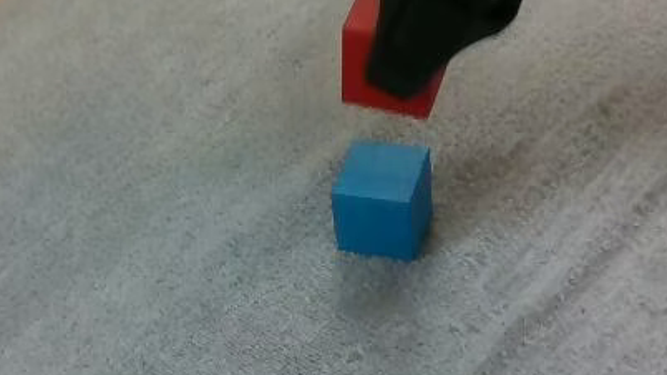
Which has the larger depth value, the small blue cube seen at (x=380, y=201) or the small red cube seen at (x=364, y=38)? I'd go with the small blue cube.
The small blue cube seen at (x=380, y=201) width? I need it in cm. About 5.1 centimeters, judging by the image.
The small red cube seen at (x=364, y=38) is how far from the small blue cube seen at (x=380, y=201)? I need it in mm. That's roughly 90 millimeters.
